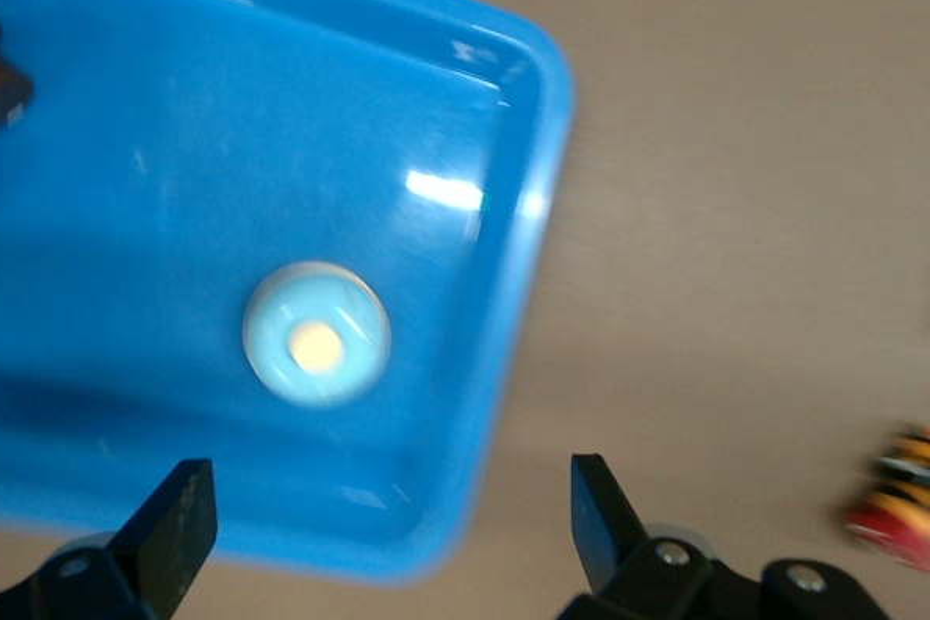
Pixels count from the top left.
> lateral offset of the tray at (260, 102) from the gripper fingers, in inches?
2.7 inches left.
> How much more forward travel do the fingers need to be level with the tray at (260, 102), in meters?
0.135 meters.
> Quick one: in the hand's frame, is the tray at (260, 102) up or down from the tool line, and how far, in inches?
4.4 inches up.
